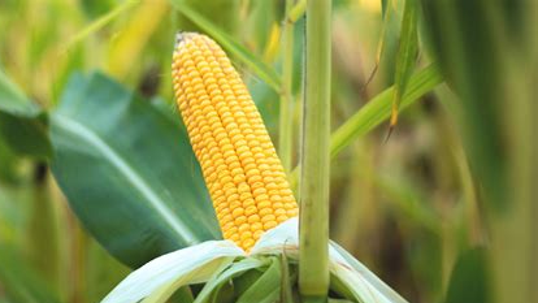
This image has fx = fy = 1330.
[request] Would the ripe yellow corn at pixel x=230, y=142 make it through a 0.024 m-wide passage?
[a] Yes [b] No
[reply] b
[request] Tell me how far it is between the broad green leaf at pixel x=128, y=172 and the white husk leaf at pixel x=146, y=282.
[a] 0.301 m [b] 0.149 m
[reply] a
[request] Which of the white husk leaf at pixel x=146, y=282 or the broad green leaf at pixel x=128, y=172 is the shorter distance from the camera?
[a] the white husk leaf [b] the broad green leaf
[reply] a
